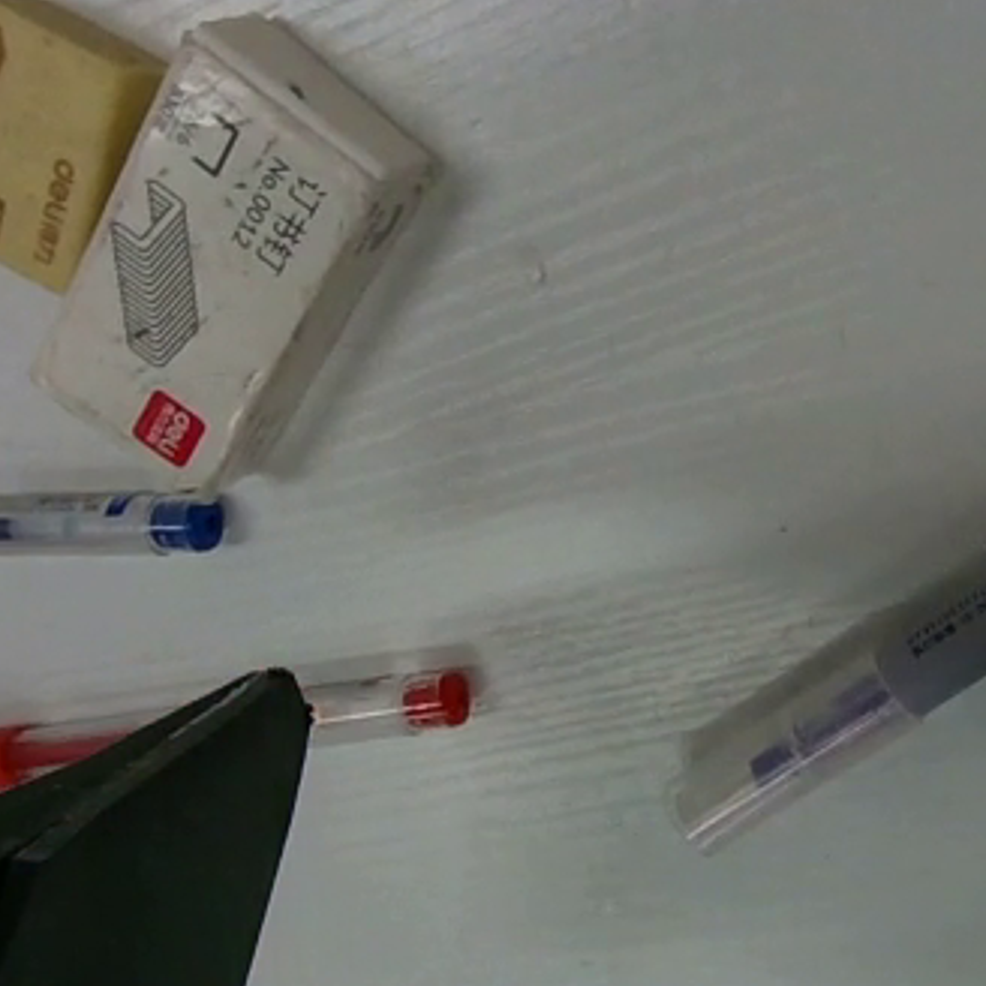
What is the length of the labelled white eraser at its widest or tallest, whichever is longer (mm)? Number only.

56

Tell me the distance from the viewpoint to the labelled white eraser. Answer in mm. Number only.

142

